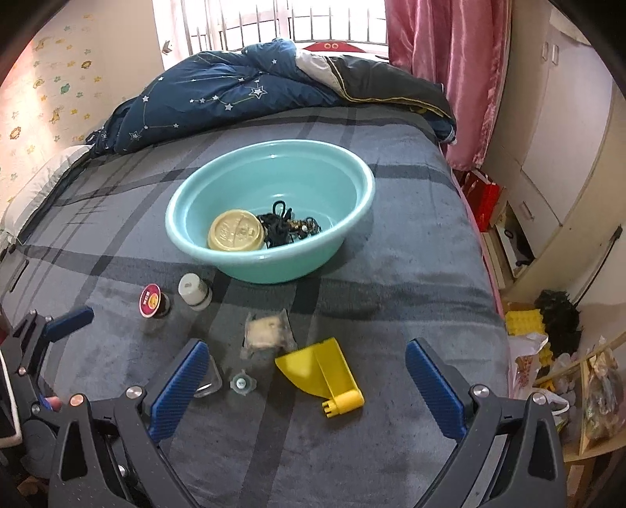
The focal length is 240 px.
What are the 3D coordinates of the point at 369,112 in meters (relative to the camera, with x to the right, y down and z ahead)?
(0.195, -0.514, 0.636)

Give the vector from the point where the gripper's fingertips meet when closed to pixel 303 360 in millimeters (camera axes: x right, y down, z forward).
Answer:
(-7, 51, 96)

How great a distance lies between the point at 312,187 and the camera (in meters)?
0.380

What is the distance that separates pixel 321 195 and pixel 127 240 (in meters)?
0.389

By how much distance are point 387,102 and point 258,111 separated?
430mm

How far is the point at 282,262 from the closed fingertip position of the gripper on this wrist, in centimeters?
11.8

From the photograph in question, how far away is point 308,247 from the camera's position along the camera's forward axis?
0.678ft

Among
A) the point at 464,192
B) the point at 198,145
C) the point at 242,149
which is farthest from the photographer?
the point at 464,192

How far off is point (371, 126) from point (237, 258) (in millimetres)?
607

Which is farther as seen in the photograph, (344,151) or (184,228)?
(344,151)

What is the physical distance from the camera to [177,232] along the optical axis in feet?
0.778

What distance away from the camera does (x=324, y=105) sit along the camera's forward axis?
67.6cm

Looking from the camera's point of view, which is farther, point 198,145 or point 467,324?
point 198,145

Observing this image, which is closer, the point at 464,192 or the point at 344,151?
the point at 344,151

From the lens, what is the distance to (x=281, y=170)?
38.4cm

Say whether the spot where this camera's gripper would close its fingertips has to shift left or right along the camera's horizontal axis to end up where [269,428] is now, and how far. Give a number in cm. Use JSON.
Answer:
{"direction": "left", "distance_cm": 3.9}

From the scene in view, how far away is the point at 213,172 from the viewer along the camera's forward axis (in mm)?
342

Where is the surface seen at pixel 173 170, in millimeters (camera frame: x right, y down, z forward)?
(-366, -274, 534)

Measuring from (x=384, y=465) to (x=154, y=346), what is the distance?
0.952 ft

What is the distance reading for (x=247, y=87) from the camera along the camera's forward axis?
1.976 feet

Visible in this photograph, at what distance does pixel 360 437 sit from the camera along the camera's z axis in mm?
178

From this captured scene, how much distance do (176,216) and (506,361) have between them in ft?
1.432

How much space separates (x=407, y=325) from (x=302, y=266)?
131mm

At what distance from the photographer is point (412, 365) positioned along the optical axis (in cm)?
10.1

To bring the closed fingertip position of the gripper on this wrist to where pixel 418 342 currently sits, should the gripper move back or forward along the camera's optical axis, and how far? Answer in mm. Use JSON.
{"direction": "back", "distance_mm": 29}

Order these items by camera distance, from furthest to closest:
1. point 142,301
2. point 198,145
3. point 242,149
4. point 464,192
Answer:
point 464,192 > point 198,145 > point 242,149 > point 142,301

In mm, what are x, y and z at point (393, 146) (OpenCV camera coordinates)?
(201, -301, 498)
